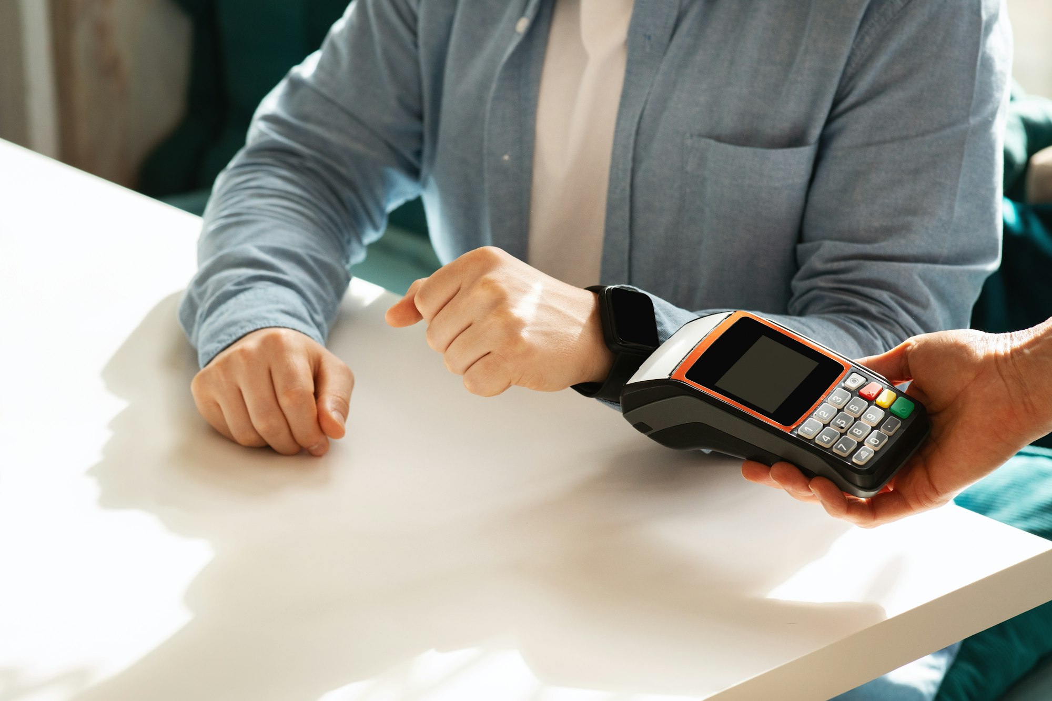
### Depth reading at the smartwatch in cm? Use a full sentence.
The camera depth at the smartwatch is 78 cm.

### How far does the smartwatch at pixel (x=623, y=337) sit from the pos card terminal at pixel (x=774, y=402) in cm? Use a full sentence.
Measured in 3D, the distance from the pos card terminal at pixel (x=774, y=402) to the smartwatch at pixel (x=623, y=337) is 10 cm.

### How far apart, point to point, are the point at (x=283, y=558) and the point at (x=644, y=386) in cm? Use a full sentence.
The direct distance between the point at (x=283, y=558) and the point at (x=644, y=386) works out to 21 cm.

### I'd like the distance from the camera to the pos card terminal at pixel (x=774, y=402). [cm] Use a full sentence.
The distance from the camera to the pos card terminal at pixel (x=774, y=402) is 73 cm.

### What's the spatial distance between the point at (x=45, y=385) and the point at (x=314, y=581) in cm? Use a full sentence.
The distance separating the point at (x=45, y=385) and the point at (x=314, y=581) is roughly 26 cm.

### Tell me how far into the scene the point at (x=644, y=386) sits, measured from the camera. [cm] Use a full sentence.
From the viewpoint of this photo, the point at (x=644, y=386) is 74 cm away.

